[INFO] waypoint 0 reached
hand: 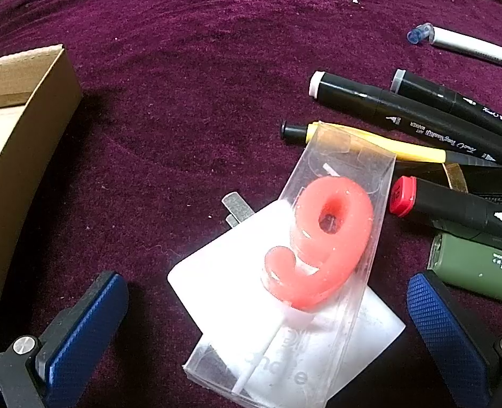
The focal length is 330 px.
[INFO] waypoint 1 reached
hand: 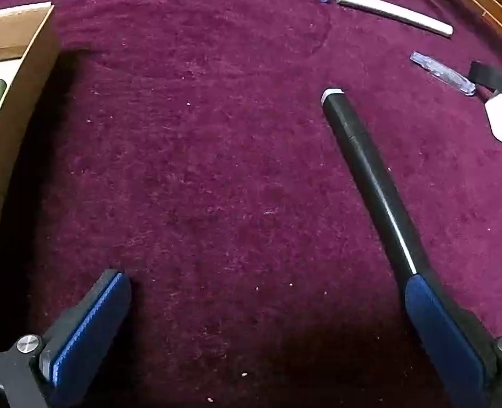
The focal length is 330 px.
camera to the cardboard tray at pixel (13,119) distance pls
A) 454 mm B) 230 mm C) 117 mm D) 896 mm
C)
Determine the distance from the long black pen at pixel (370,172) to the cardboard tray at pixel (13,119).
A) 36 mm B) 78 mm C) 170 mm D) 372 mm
C)
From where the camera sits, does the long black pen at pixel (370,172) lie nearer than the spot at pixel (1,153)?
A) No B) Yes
A)
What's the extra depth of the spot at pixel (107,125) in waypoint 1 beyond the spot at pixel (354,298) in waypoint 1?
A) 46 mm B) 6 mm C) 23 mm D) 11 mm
C)
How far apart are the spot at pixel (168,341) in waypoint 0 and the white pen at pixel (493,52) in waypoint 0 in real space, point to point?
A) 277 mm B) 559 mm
A)
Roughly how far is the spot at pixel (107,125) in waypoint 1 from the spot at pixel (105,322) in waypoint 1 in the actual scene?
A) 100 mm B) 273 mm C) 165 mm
A)
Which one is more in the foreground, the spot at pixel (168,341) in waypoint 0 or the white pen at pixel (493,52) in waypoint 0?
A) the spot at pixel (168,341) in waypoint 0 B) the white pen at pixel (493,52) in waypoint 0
A)
